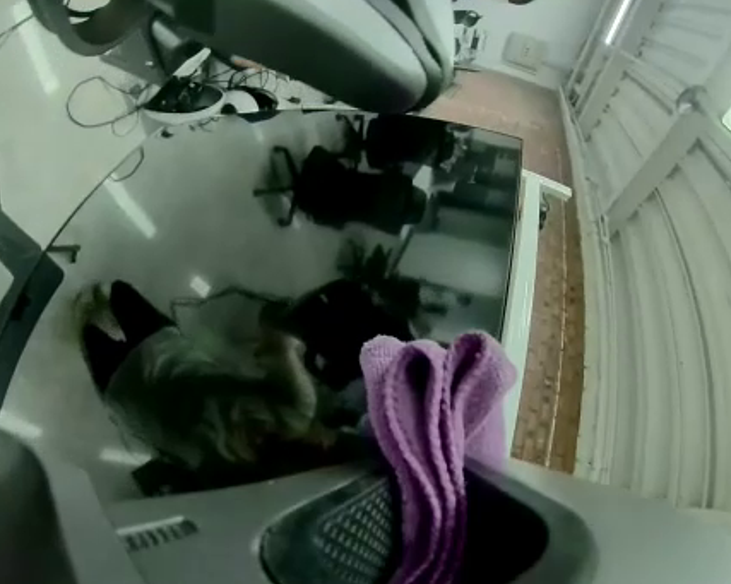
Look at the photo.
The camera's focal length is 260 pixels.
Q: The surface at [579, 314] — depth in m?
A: 1.15 meters.
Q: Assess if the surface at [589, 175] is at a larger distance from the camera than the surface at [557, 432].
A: Yes.
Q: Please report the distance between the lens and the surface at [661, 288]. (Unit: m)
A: 0.85 meters.
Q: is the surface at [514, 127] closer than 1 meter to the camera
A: No.
